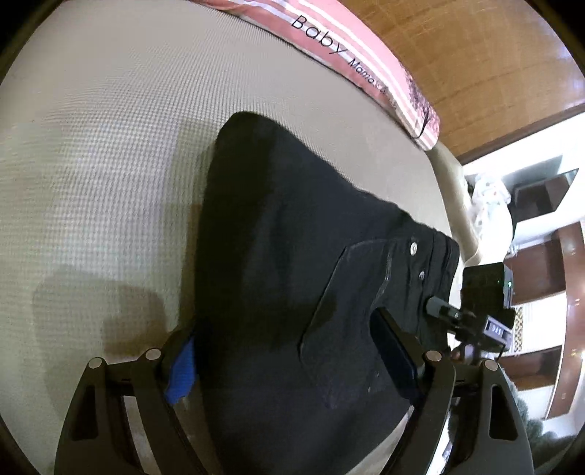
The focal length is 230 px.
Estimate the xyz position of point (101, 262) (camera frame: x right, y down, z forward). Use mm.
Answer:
(-93, 7, 80)

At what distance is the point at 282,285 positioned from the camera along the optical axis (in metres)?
0.110

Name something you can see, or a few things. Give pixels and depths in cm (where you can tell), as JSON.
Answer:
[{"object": "pink striped pillow", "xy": [365, 61], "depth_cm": 26.0}, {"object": "wooden headboard", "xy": [475, 54]}, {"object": "beige mattress", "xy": [102, 154]}, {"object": "black pants", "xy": [292, 277]}]

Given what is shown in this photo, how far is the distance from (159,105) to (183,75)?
0.043 meters

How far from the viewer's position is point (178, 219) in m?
0.111

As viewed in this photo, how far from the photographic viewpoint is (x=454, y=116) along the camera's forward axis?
1.642 feet

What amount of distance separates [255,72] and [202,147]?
0.399ft

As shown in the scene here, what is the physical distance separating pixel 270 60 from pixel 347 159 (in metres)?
0.151

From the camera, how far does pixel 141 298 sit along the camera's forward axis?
9.0 centimetres

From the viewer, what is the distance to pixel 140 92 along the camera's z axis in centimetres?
10.1

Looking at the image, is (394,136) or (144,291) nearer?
(144,291)

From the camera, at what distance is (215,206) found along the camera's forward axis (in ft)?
0.365

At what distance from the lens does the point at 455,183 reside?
0.610m

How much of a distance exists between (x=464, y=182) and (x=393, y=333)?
3.006 ft

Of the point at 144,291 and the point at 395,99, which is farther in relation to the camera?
the point at 395,99

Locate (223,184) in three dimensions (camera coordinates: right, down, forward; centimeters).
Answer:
(-3.7, -3.4, 11.3)

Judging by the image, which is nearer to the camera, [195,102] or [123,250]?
[123,250]

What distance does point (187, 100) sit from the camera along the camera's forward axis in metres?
0.124
